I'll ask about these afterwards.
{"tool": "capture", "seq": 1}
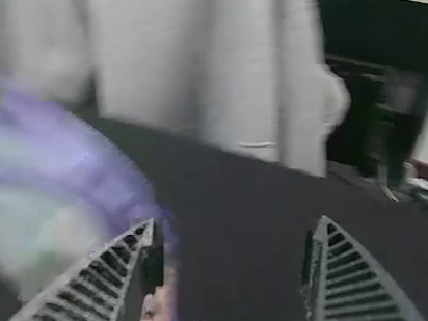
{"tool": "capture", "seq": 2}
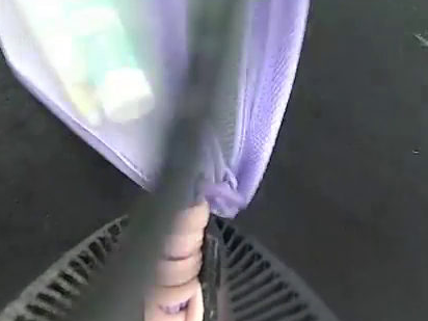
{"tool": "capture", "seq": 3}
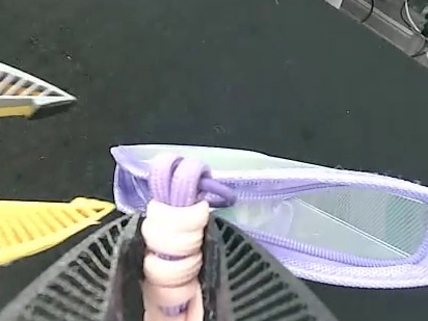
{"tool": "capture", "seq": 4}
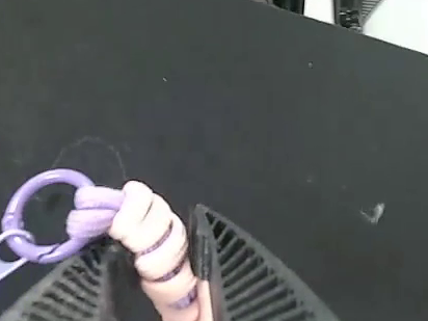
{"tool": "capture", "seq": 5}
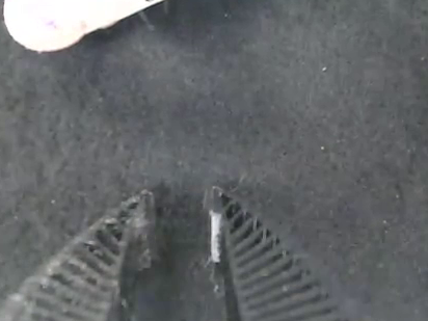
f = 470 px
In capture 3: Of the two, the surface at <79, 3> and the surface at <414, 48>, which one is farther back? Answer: the surface at <414, 48>
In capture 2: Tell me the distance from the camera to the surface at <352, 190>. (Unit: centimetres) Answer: 29.7cm
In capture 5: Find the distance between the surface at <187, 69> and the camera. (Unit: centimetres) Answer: 13.1cm
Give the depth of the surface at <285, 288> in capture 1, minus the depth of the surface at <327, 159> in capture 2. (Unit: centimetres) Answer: 5.3cm
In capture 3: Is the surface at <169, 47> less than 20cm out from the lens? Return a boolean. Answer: false
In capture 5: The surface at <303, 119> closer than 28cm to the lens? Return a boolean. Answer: true
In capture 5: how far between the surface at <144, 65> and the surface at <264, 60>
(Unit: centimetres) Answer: 3.4cm
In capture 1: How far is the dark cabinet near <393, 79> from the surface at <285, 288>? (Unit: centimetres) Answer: 146.4cm
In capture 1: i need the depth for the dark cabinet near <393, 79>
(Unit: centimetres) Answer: 164.8cm
